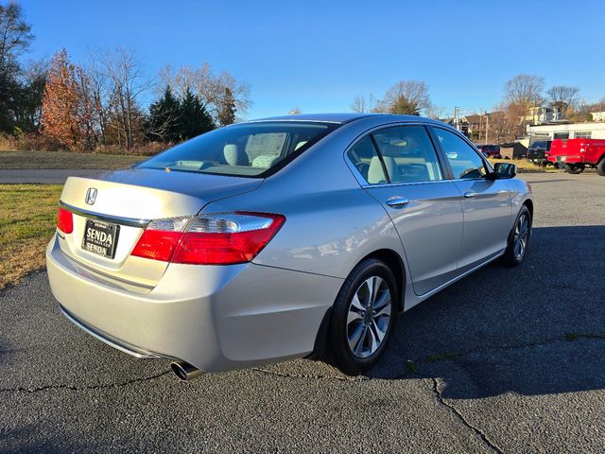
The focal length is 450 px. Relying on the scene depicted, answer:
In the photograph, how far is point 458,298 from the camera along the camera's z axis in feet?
13.8

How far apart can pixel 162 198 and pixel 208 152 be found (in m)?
1.04

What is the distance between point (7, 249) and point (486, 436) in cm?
567

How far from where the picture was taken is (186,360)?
215cm

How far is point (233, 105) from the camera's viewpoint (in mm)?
70750

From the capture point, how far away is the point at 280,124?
3.37 metres

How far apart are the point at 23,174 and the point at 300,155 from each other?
18.0 m

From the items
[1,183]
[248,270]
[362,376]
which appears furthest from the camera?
[1,183]

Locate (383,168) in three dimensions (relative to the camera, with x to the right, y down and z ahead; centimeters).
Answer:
(57, -41, 313)

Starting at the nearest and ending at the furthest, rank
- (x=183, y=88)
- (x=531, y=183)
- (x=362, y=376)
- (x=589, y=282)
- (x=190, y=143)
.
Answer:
(x=362, y=376) → (x=190, y=143) → (x=589, y=282) → (x=531, y=183) → (x=183, y=88)

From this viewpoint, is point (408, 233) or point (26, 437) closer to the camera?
point (26, 437)

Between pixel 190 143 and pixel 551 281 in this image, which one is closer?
pixel 190 143

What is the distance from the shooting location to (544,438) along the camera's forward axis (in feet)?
7.40

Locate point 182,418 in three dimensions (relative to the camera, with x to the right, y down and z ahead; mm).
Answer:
(-649, 1039, 2418)

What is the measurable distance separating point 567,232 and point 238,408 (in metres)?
6.60

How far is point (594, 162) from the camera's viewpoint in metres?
21.0

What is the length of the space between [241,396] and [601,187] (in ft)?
52.6

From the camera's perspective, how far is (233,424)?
7.76 ft

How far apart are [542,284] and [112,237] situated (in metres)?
4.20

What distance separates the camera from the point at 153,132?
44625 mm

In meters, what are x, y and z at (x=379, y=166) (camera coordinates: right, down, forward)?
(0.54, -0.42, 3.11)

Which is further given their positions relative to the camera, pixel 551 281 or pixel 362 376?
pixel 551 281

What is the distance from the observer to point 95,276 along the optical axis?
2.42m
